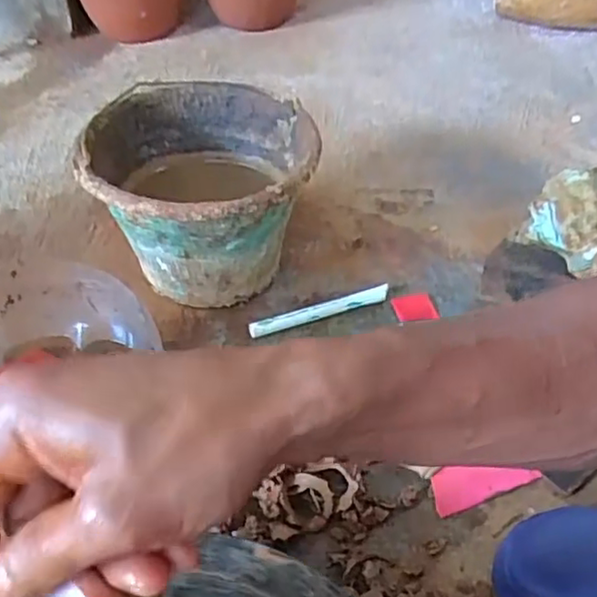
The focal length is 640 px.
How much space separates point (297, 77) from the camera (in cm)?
117.8

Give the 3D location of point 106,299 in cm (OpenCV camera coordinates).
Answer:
(-19.4, 0.6, 66.0)

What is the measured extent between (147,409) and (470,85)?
1123 mm

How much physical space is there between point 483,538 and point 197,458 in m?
0.428

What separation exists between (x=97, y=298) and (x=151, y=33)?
90.9 cm

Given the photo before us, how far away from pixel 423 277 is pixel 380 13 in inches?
31.57

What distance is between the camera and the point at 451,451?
265 millimetres

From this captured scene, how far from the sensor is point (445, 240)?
86.2 cm

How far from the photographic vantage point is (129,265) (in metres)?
0.814

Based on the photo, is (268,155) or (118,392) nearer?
(118,392)

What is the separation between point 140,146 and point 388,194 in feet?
1.119

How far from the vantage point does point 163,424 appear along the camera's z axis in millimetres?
197

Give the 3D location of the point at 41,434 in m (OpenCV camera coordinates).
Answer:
(-0.083, 0.045, 0.201)

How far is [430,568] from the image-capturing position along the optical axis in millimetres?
514

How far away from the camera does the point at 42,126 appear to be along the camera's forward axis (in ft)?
3.641

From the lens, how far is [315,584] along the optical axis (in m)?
0.416

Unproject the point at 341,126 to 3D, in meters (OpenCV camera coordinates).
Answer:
(0.068, -0.256, 1.083)

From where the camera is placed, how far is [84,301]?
66.4 cm

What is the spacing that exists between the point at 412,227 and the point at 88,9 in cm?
85.6
